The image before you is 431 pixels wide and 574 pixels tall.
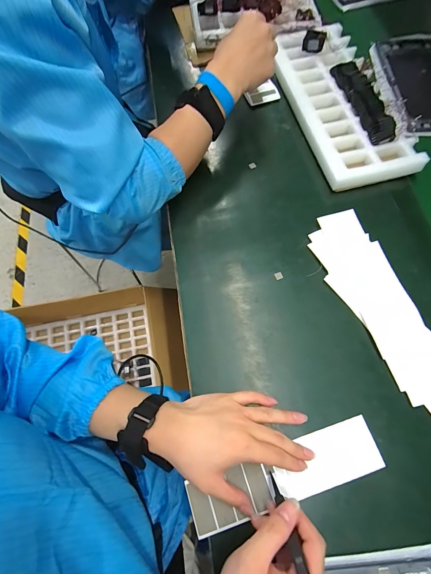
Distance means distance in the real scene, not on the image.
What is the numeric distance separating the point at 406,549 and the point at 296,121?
0.618 meters

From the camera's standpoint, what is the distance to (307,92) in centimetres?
52.2

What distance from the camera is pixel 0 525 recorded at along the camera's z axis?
0.170 meters

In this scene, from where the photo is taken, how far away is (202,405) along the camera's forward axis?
0.996ft

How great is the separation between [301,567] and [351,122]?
1.949 ft

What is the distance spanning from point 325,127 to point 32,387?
0.570 m

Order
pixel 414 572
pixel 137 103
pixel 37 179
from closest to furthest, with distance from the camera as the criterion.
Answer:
pixel 414 572 → pixel 37 179 → pixel 137 103

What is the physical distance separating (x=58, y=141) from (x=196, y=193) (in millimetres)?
209

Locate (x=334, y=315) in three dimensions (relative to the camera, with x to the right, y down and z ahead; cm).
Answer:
(16.2, 4.1, 37.3)

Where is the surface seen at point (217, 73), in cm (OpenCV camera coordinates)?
(0.4, -29.4, 41.0)

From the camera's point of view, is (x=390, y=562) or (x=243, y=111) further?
(x=243, y=111)

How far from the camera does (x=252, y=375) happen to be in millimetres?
344

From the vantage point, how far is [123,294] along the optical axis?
2.977 ft

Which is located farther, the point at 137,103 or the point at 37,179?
the point at 137,103

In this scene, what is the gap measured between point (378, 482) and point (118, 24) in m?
1.137

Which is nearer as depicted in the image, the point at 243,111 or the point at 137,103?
the point at 243,111

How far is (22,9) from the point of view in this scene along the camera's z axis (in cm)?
26.3

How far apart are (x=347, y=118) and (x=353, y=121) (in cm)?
1.1

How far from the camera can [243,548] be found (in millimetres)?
223

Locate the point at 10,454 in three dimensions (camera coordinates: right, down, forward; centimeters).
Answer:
(-14.2, 11.7, 19.0)

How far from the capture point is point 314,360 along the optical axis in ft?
1.165

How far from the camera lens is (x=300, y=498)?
286mm

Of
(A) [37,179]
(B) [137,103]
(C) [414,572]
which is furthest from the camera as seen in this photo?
(B) [137,103]
